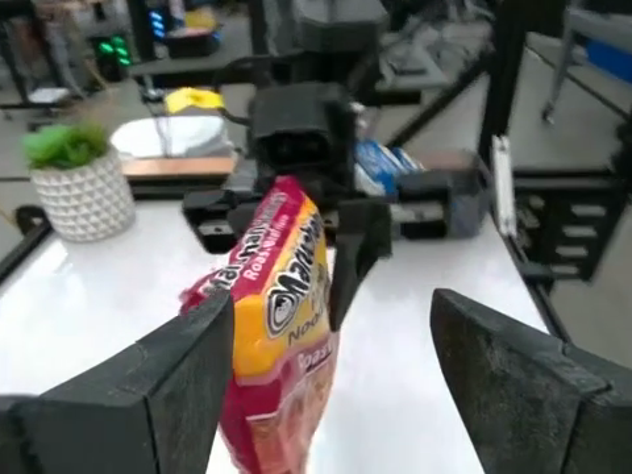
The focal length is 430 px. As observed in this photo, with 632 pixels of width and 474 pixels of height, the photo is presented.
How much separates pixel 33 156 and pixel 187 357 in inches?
27.00

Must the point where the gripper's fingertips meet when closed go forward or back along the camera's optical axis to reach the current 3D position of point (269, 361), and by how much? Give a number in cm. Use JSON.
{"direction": "forward", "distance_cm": 3.7}

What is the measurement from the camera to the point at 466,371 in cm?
9.0

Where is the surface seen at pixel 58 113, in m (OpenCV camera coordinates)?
(-2.428, -1.160, 3.886)

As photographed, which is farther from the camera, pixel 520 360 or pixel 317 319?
pixel 317 319

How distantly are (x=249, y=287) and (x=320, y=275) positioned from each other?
0.217ft

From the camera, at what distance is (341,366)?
0.456 meters

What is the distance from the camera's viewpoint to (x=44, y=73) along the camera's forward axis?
4.129 meters

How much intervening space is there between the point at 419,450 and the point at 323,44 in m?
0.341

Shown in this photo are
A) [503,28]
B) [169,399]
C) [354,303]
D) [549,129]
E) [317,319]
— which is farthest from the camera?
[549,129]

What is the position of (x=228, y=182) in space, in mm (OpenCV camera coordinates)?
(-163, -101, 783)

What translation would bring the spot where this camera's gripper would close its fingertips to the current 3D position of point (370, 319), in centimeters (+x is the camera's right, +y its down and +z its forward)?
(5.9, 7.8, 40.2)

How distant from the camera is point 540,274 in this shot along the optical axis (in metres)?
0.562

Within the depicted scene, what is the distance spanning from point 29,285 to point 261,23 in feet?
1.629

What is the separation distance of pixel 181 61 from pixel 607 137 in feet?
9.632

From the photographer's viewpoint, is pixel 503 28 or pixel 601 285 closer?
pixel 503 28

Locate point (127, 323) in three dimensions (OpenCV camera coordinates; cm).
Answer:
(-23.8, 10.9, 52.3)

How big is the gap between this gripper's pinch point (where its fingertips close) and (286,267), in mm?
65

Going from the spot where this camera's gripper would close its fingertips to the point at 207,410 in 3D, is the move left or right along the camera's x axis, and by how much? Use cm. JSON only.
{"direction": "left", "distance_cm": 2.6}

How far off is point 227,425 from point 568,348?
12.0 centimetres

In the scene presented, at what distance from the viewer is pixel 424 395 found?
16.68 inches

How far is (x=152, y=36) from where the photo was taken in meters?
1.062

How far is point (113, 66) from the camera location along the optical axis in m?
4.260

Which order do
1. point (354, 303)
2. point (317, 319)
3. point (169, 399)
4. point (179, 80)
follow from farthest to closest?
1. point (179, 80)
2. point (354, 303)
3. point (317, 319)
4. point (169, 399)

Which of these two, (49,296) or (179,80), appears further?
(179,80)

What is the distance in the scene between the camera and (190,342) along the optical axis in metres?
0.075

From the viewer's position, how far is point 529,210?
75.9 centimetres
